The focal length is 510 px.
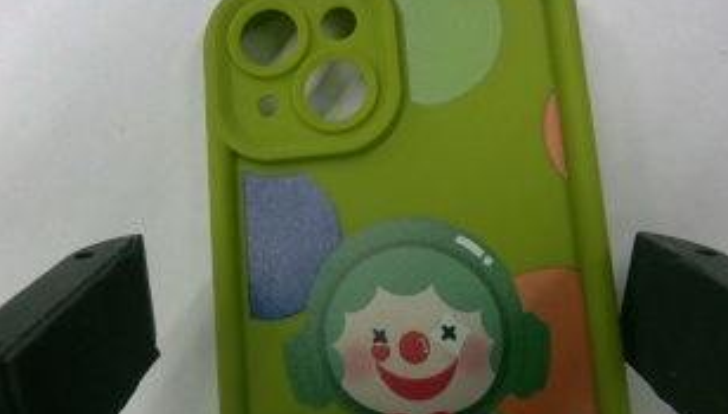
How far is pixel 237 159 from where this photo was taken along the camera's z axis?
109 millimetres

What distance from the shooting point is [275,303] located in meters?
0.103

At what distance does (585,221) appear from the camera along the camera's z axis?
0.322 ft

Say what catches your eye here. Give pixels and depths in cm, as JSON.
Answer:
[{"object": "case", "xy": [412, 254], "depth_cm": 10.2}]

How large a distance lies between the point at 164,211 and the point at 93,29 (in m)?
0.053

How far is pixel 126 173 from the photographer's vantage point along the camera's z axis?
124mm

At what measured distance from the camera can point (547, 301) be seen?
0.320 feet

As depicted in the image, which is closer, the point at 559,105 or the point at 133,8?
the point at 559,105

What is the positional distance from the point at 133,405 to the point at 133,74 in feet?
0.265

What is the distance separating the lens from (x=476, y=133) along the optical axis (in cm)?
10.4

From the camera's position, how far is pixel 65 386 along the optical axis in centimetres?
6.4

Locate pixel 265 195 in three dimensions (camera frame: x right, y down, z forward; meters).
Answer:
(-0.021, -0.002, 0.107)

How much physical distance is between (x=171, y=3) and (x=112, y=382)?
9.6 centimetres

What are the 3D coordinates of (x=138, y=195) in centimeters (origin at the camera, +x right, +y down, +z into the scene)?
(-5.5, -0.3, 12.3)

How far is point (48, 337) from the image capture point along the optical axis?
0.061 metres

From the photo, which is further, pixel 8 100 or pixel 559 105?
pixel 8 100

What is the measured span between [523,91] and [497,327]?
0.047m
